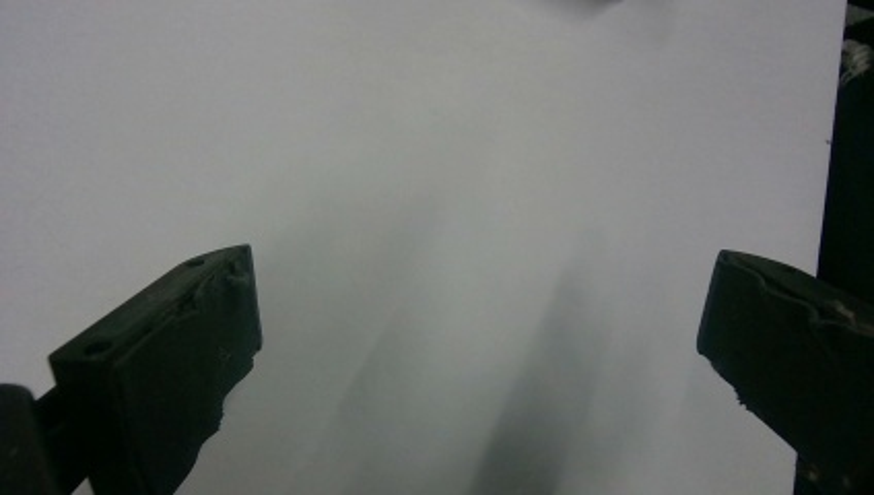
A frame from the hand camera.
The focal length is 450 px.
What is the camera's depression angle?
63°
